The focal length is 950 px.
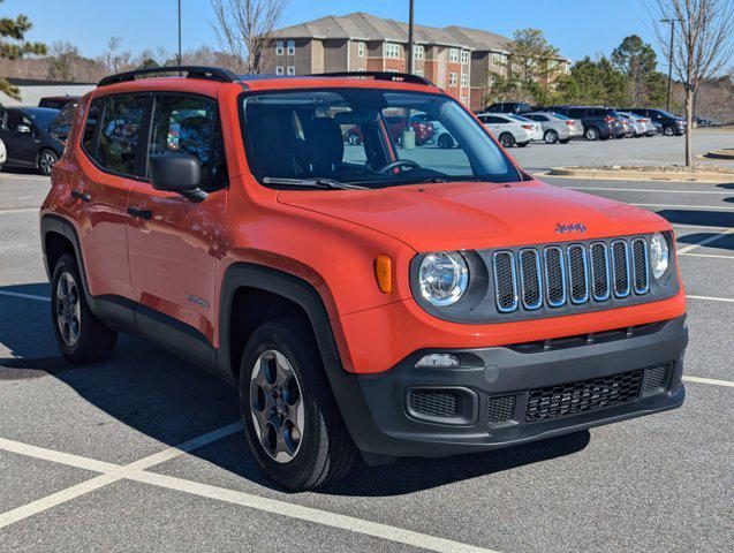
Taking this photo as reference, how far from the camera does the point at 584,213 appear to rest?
4.21 meters

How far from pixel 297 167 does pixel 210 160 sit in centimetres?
49

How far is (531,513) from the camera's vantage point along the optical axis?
406 cm

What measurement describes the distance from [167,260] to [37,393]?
152 centimetres

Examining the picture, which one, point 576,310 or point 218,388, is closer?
point 576,310

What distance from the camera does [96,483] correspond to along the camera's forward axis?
4.42 meters

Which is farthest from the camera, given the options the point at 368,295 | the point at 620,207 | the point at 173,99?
the point at 173,99

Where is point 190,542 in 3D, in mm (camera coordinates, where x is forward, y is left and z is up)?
(3799, 708, -1067)

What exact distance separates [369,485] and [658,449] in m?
1.55

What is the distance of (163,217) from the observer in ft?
16.7

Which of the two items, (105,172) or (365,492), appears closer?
(365,492)

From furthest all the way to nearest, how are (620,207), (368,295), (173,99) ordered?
(173,99) → (620,207) → (368,295)

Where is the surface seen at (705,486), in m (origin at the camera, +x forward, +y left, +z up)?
(4.36, -1.56, -0.97)

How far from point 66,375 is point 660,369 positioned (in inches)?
155

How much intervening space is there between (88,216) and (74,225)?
25 cm

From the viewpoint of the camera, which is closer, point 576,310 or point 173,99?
point 576,310

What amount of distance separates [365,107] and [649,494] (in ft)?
8.37

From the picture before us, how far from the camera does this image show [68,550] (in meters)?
3.74

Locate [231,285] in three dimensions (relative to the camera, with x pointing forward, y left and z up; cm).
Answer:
(448, 64, -4)

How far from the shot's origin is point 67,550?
374 centimetres

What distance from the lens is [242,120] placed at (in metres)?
4.84

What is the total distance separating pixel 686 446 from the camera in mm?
4898

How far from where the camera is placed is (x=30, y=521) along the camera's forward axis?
4000mm
